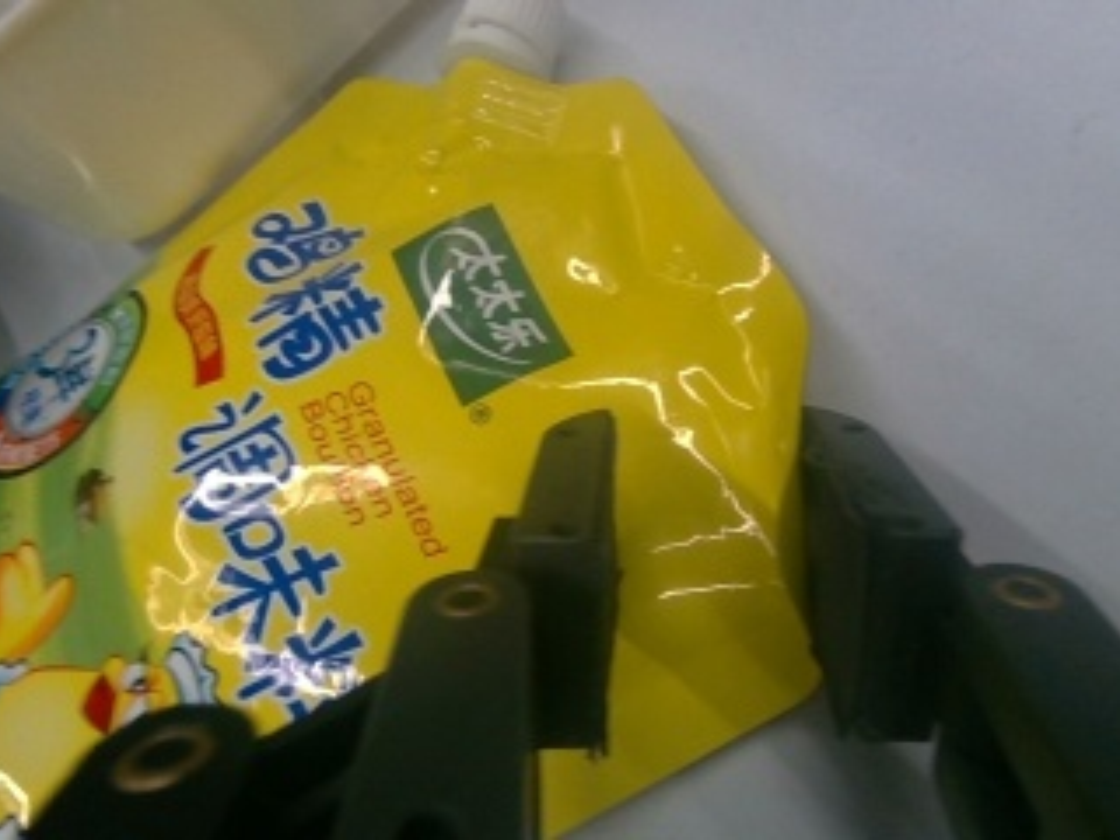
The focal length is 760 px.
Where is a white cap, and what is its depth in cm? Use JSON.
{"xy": [495, 33], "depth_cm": 14.0}
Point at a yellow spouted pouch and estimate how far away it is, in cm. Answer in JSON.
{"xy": [474, 271], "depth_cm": 12.6}
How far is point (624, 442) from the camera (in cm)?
10.8
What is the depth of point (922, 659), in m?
0.072
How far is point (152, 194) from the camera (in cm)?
15.7
